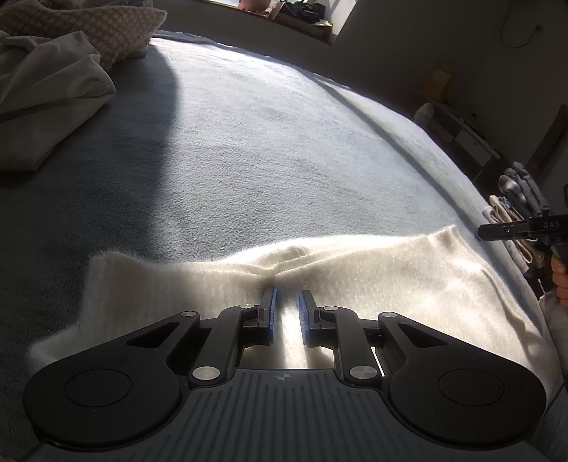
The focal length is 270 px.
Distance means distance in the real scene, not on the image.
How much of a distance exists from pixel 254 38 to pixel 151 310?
5.166ft

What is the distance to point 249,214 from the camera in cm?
20.6

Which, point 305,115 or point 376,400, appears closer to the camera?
point 376,400

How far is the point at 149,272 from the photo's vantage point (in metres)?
0.122

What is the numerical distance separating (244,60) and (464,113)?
1.732 meters

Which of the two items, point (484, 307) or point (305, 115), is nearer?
point (484, 307)

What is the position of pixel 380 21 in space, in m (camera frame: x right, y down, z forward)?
(0.568, -1.308, 1.158)

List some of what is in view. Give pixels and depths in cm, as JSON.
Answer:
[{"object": "fluffy cream garment", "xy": [355, 277], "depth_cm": 18.6}, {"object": "big grey blanket", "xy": [248, 142], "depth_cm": 28.0}]

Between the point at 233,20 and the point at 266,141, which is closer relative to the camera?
the point at 266,141

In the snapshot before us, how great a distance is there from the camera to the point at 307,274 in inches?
6.74

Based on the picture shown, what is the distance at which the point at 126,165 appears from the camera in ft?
0.606

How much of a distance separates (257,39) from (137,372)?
162.0 cm

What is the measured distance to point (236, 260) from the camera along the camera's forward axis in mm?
165

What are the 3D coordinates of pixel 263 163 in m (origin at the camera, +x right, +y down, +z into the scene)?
(-0.025, -0.073, 0.263)

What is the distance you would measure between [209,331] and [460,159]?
1.667 meters

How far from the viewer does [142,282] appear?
0.117 m

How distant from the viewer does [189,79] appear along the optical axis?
362 mm

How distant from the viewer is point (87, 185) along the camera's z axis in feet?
0.511
